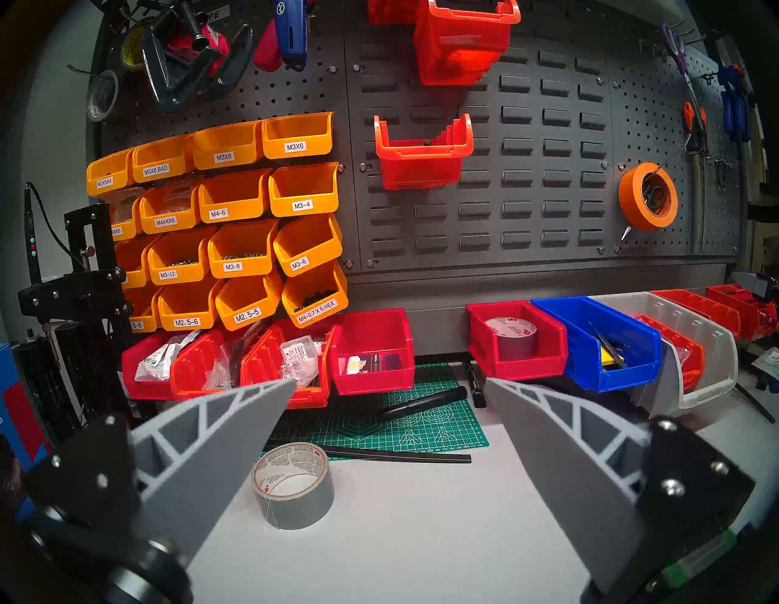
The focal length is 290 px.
**If the robot picked up the grey tape roll at <290, 479>, which horizontal direction would it need to carry it to reach the orange tape roll at <639, 215>?**
Right

**Please say whether the grey tape roll at <290, 479> is narrow enough for gripper fingers that open to 16 cm. (yes/no)**
Yes

**Ignoring horizontal offset, is the grey tape roll at <290, 479> down or up from the orange tape roll at <639, 215> in the frame?**
Down

